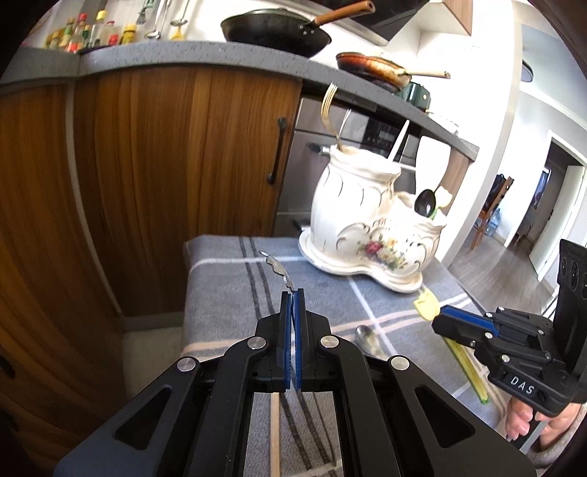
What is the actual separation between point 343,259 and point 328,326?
18.3 centimetres

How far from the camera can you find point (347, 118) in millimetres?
466

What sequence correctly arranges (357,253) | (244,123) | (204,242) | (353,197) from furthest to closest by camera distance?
(244,123), (204,242), (357,253), (353,197)

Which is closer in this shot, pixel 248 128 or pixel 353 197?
pixel 353 197

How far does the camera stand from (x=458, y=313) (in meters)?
0.14

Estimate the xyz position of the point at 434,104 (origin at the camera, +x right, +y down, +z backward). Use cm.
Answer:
(83.2, -81.1, -95.2)

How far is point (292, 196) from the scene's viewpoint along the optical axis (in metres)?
0.55

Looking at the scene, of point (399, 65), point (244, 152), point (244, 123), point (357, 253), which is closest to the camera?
point (357, 253)

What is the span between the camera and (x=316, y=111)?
1.430 feet

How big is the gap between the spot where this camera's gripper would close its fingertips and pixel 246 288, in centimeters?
12.5

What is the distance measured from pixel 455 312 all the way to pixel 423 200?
0.15m

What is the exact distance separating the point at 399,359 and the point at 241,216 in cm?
49.3

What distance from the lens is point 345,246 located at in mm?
252

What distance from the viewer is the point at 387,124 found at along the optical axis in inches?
21.22

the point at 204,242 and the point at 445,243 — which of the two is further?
the point at 445,243

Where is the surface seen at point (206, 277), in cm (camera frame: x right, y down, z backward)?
(-10.0, 4.0, -24.4)

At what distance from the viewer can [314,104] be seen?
42.3cm

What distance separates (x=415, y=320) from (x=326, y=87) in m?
0.47

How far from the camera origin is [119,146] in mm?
296

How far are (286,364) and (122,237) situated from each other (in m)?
0.51

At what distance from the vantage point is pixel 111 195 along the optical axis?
340 mm

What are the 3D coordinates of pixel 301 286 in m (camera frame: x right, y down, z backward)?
(0.009, 0.052, -0.264)

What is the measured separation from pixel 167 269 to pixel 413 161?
82.9 centimetres

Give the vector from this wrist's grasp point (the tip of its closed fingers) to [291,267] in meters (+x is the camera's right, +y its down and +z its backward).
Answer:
(-0.002, -0.003, -0.157)

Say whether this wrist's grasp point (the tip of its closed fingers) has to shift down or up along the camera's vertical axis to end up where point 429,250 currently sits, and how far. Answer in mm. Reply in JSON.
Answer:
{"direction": "up", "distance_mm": 25}

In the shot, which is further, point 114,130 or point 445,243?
point 445,243

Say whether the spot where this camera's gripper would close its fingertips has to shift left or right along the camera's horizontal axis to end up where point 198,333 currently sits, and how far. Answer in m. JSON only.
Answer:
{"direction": "left", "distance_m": 0.088}
